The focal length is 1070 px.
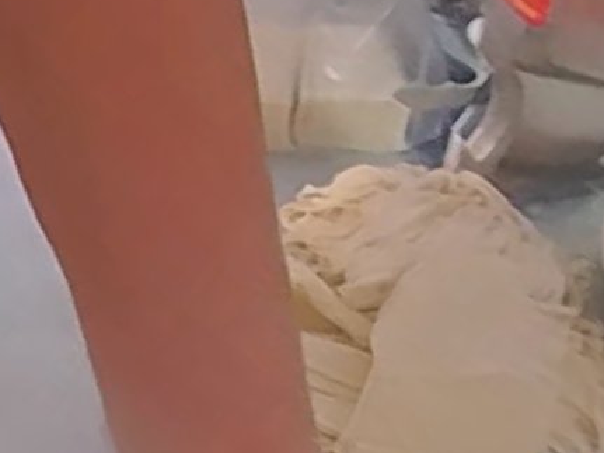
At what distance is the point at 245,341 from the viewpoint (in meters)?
0.288

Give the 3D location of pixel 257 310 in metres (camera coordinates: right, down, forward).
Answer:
(-0.012, 0.023, 0.289)

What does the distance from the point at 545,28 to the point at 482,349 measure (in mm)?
190

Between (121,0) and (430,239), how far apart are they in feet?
1.285

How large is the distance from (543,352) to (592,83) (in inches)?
6.82

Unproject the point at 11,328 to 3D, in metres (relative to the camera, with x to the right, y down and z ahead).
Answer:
(-0.182, 0.064, 0.668)

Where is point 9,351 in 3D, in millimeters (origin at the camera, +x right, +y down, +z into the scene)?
(-181, 77, 655)

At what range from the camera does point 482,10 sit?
25.71 inches

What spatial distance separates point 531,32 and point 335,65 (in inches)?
6.84

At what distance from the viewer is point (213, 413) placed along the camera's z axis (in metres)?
0.288

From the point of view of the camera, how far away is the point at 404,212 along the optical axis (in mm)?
685

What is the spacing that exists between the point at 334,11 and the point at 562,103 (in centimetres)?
17.2

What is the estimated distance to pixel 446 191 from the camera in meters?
0.700

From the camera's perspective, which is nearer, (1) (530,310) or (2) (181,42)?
(2) (181,42)

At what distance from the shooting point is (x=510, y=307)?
0.631 metres

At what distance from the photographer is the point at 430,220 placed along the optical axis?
0.669 metres

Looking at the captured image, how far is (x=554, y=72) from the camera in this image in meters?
0.660

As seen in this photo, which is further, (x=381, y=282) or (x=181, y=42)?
(x=381, y=282)

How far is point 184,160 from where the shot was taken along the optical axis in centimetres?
29.3

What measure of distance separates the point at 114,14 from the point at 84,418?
1.233 ft
